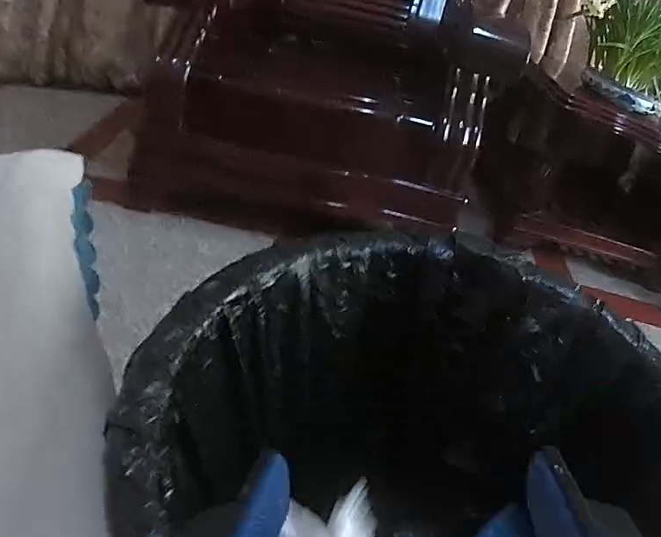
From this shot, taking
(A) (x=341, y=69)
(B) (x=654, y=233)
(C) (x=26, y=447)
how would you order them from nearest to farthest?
1. (C) (x=26, y=447)
2. (A) (x=341, y=69)
3. (B) (x=654, y=233)

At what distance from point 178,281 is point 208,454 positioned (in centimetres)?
86.8

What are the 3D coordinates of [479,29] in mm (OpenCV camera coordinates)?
(280, -486, 963)

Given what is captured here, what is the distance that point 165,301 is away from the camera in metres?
1.028

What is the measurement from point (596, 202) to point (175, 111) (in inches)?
52.47

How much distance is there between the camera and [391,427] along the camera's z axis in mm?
400

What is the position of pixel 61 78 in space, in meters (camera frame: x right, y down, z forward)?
(-1.099, -0.772, 1.856)

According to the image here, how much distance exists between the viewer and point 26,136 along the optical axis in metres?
1.490

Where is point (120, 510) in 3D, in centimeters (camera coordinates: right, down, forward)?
(-8.0, 8.5, 17.0)

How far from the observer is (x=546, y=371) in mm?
345

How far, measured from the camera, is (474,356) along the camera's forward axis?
0.366 meters

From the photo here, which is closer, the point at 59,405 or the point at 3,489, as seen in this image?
the point at 3,489

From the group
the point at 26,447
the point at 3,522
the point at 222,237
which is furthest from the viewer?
the point at 222,237

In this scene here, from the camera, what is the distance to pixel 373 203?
1.189 m

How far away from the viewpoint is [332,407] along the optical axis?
1.196 feet

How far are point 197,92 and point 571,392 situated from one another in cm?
101.4

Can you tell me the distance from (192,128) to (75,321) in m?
0.942

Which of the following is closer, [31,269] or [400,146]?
[31,269]

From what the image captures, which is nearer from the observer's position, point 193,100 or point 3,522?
point 3,522

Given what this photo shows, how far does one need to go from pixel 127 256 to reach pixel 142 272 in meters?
0.067

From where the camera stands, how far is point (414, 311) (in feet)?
1.178

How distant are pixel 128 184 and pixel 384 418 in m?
1.048

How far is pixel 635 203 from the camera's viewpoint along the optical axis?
173.1cm
